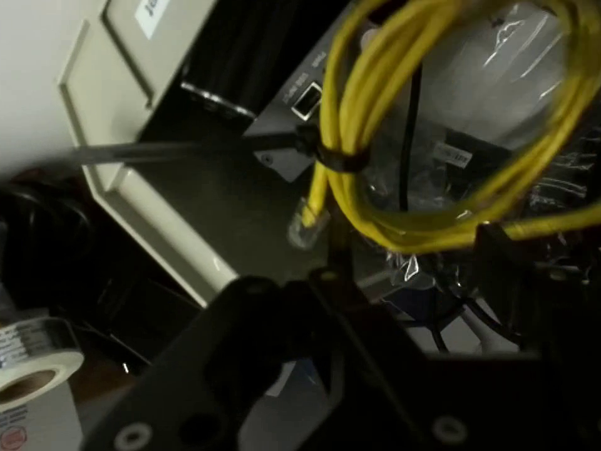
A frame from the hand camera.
Which is closer to where the photo was taken from, pixel (x=288, y=272) or pixel (x=130, y=259)?
Pixel (x=288, y=272).
I'd like the distance from the camera to the coil at pixel (x=354, y=124). Roughly is fine.
0.15 m.
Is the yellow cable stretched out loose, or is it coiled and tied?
The yellow cable is coiled into loops and held together with a black tie.
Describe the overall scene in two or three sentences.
A black gripper reaches in from the bottom of the view towards a pale plastic container holding cables, electronics and clear plastic bags. A bundle of yellow cable with a clear plug stands out in the upper part of the view. Outside the container, a roll of tape and other clutter can be seen on the left.
Are the camera and pixel (x=236, y=200) less than 0.087 m apart? Reply YES or NO.
NO.
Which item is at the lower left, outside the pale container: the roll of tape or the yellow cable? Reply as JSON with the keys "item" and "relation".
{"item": "roll of tape", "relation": "outside the pale container"}
the depth at pixel (x=256, y=121)? Roughly is fine.
0.18 m.
